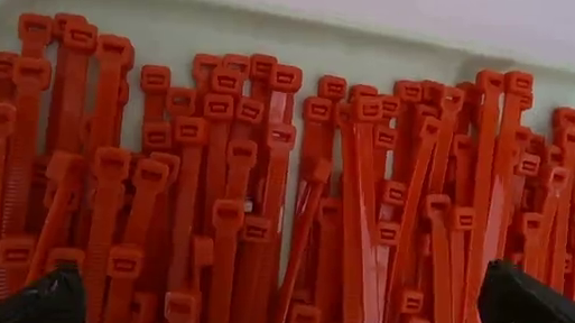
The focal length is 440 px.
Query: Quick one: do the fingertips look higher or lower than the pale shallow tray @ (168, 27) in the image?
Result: lower
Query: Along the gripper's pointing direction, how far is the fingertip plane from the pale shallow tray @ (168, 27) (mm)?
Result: 76 mm
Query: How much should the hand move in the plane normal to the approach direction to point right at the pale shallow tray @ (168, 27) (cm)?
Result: 3.8 cm left, then 3.8 cm up
